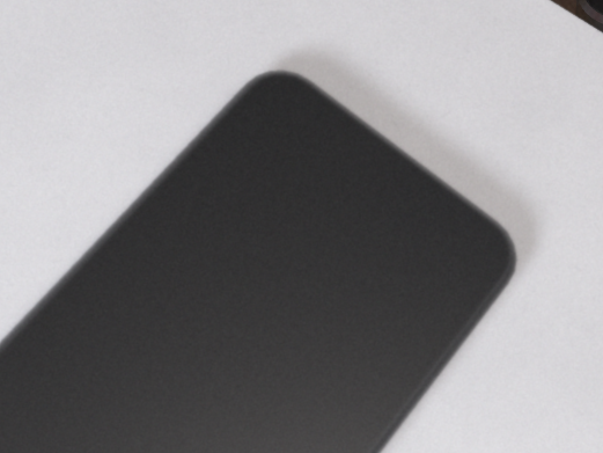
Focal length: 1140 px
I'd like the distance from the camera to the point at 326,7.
approximately 0.258 m
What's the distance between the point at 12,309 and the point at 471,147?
approximately 0.102 m
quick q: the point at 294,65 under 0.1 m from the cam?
no
